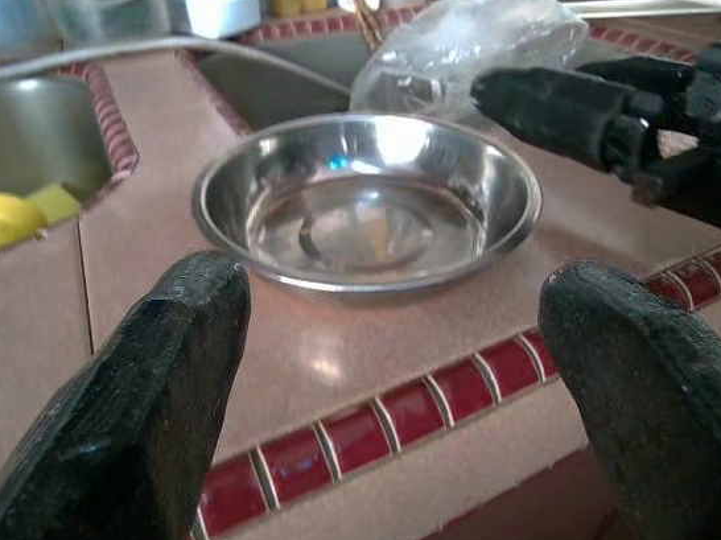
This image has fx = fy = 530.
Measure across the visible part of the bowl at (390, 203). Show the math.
Actual size ≈ 13.6 cm
Edge pixels: (194, 203), (540, 203)
Size in the image = 540 - 194 = 346 px
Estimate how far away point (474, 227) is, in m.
0.241
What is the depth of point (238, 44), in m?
0.550
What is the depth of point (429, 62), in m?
0.536
